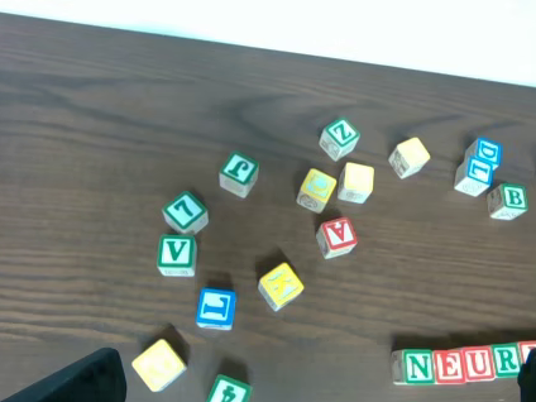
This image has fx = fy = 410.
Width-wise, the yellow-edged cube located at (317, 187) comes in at 3.0 cm.
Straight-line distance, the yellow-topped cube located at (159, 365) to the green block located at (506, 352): 31.4 cm.
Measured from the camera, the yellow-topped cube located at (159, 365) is 33.0 cm away.
